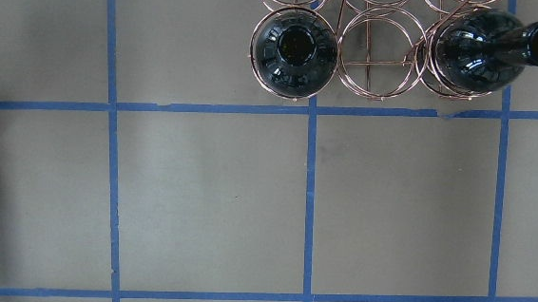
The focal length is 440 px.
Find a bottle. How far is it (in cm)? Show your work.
Location: (482, 48)
Edges: (483, 10), (512, 80)
Apparent size = √((512 − 483)² + (80 − 10)²) = 76 px
True size ≈ 6.4 cm
Depth = focal length × true size / apparent size = 440 × 6.4 / 76 = 37.1 cm
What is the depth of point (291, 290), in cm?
56.2
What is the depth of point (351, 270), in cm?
55.9
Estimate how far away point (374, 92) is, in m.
0.535
